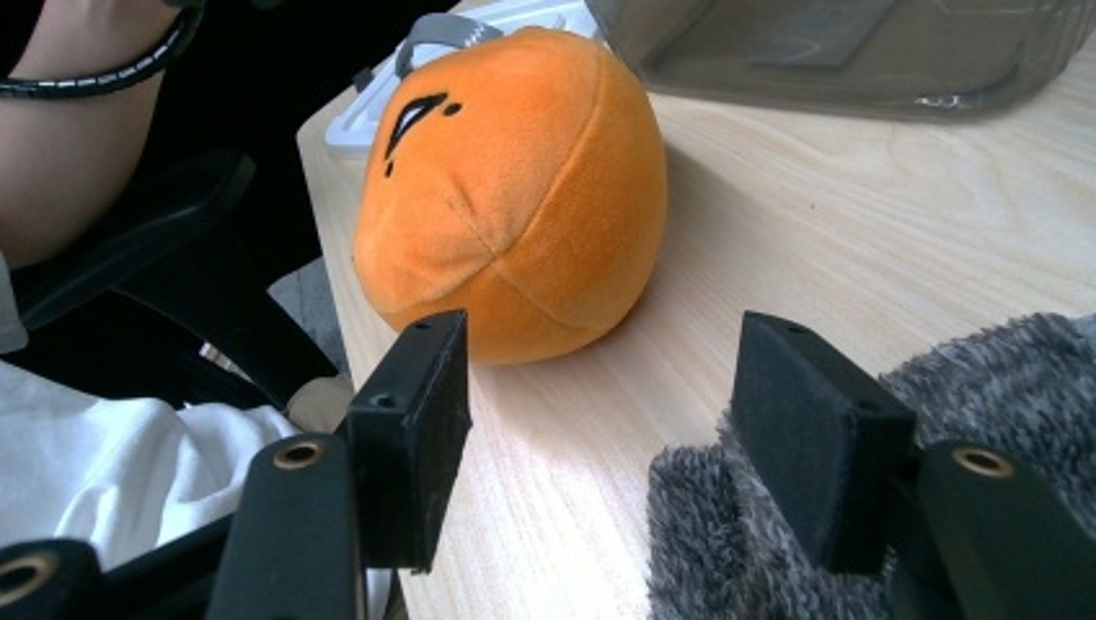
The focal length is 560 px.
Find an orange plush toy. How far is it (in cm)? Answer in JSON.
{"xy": [518, 182], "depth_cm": 15.7}
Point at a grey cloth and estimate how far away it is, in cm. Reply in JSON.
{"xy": [993, 360], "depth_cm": 12.8}
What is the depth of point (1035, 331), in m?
0.13
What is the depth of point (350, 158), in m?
0.45
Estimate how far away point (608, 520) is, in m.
0.18
